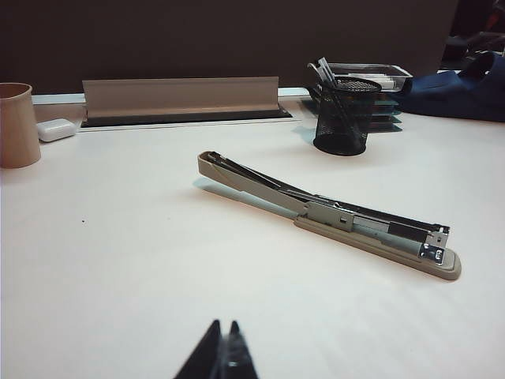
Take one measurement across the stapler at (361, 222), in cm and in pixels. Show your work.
Actual size: about 29.1 cm
Opposite edges: (198, 163), (458, 257)
Size in pixels = sqrt((458 - 198)^2 + (257 - 163)^2) = 276 px
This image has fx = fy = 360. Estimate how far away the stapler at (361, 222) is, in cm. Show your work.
Distance from the camera = focal length * actual size / size in pixels = 360 * 29.1 / 276 = 38.0 cm
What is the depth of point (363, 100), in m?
0.509
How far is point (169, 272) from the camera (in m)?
0.317
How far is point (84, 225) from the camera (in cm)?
37.0
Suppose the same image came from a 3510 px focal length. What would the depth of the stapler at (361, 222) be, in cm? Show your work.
Distance from the camera = focal length * actual size / size in pixels = 3510 * 29.1 / 276 = 370.1 cm
